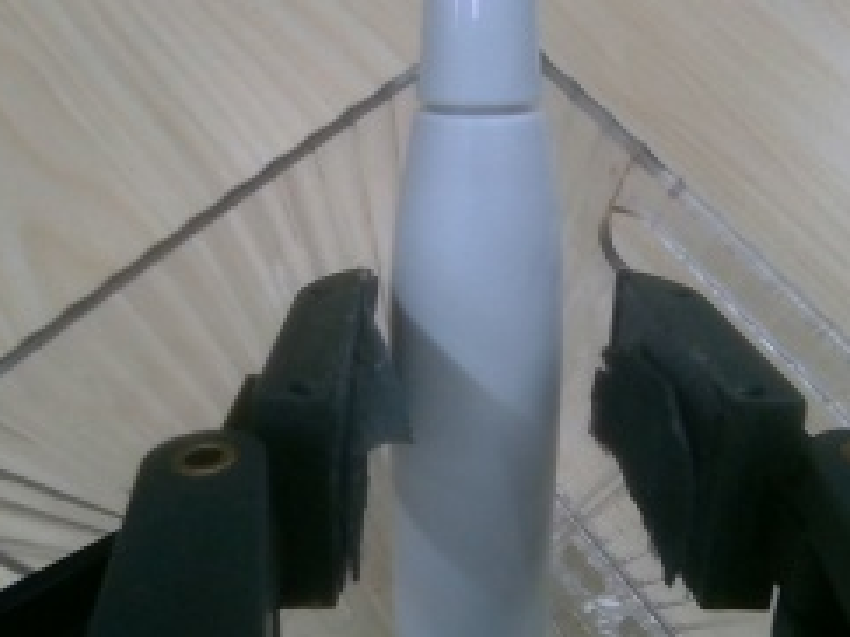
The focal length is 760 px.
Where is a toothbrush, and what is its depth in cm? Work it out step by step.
Location: (477, 267)
Edge pixels: (393, 280), (561, 280)
Size in the image = 561 - 393 = 168 px
Real size ~ 1.9 cm
Depth = focal length * real size / size in the image = 760 * 1.9 / 168 = 8.6 cm
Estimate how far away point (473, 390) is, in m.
0.085
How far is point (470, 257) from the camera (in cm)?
8.1
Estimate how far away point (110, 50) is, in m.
0.252
